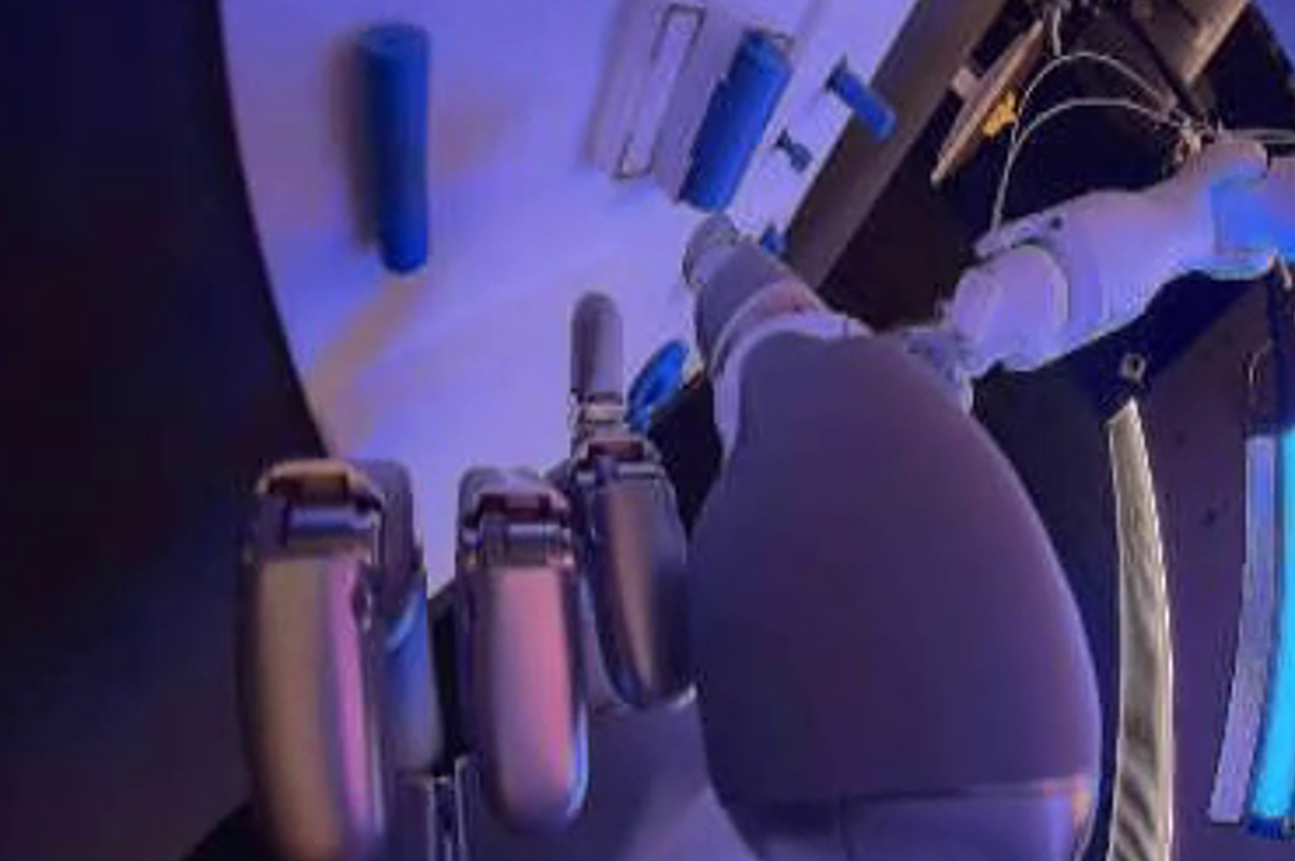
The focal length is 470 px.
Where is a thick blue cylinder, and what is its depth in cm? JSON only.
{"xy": [393, 57], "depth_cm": 7.1}
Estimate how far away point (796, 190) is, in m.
0.359
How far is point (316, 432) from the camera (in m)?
0.132
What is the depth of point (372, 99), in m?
0.076
